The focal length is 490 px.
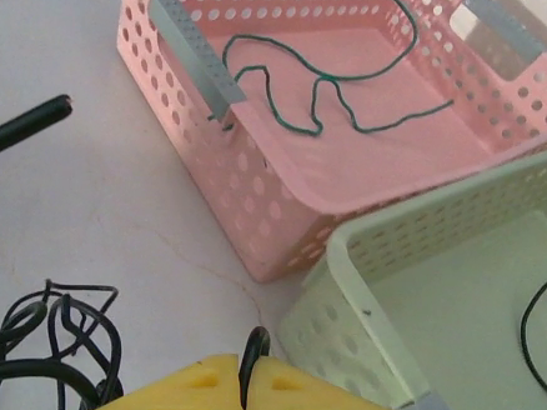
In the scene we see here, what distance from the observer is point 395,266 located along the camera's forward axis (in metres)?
0.285

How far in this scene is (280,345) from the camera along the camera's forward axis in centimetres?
24.3

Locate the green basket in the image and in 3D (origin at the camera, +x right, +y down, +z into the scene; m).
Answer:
[367,306], at (0.033, 0.035, 0.173)

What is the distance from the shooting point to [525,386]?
0.285 m

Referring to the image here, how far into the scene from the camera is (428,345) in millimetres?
276

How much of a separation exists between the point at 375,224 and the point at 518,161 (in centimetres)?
11.8

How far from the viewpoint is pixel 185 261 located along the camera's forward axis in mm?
252

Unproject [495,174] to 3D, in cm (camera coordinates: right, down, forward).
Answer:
(11.2, -1.5, 25.5)

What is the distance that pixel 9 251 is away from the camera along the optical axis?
0.219 meters

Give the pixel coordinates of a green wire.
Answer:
(347, 110)

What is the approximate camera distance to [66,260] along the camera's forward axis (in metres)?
0.227

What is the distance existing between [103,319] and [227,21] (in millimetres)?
246

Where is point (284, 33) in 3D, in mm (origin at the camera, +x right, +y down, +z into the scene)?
(8, -143, 410)

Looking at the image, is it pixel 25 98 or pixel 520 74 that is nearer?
pixel 25 98

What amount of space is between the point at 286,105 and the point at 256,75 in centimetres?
3.3

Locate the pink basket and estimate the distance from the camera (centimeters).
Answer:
(206, 174), 26.5 centimeters

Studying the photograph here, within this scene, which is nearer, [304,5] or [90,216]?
[90,216]

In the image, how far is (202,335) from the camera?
23.2 centimetres

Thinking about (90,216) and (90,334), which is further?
(90,216)

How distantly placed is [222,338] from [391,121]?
235 millimetres
